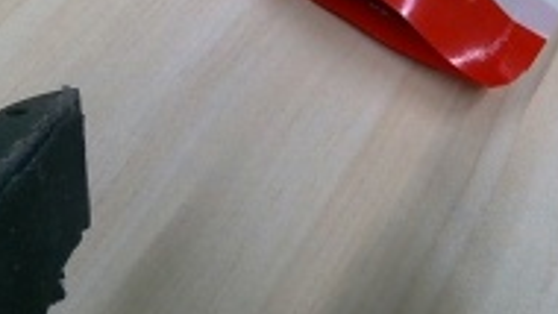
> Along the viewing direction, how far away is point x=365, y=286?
~127 mm
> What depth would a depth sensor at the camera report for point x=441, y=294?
~127 mm
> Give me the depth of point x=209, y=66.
~142 mm
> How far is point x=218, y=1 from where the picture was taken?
~148 mm
